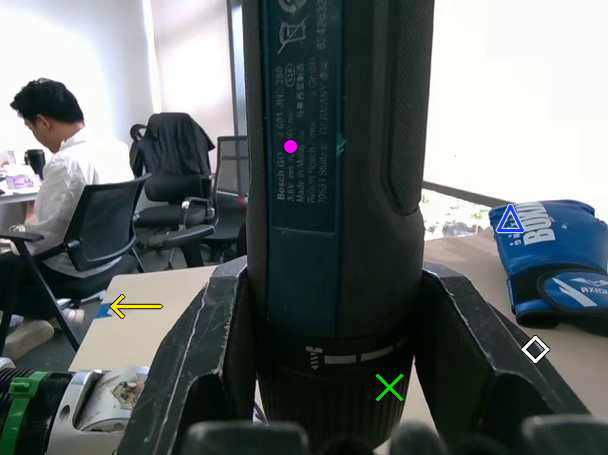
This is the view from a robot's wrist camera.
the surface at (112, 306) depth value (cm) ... 50.6
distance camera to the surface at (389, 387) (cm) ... 7.9
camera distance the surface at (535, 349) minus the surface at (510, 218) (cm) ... -53.2
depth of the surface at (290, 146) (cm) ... 6.3
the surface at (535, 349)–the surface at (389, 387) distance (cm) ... 3.0
